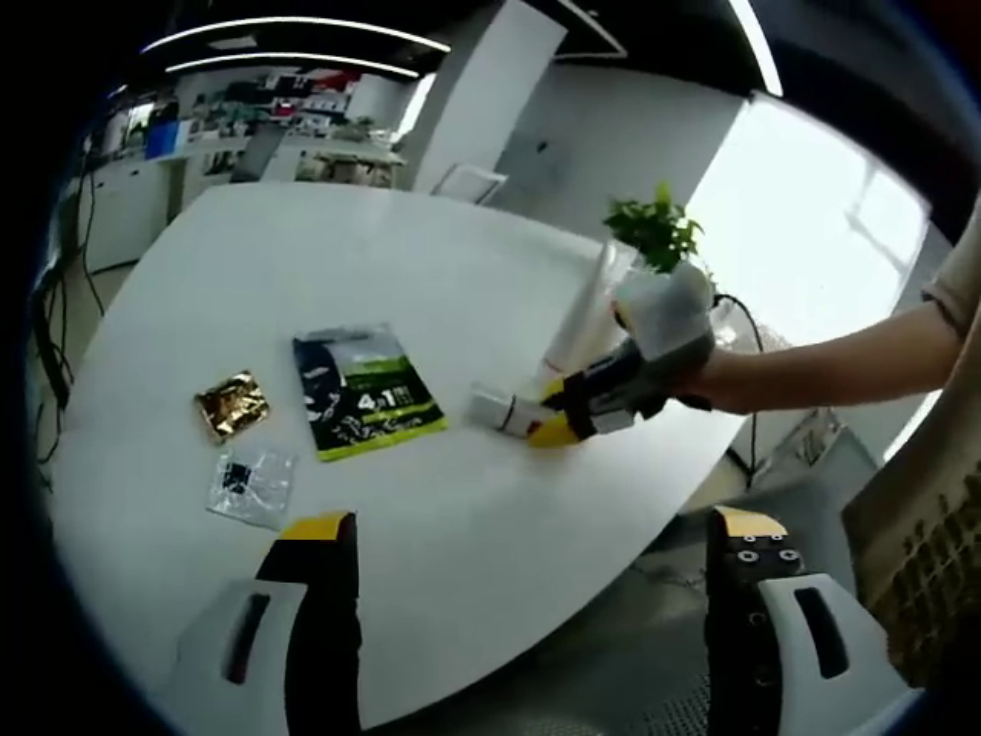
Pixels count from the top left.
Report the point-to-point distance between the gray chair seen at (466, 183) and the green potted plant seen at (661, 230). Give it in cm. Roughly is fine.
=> My estimate is 80 centimeters.
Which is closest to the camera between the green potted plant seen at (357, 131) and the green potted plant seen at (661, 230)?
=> The green potted plant seen at (661, 230) sits closer.
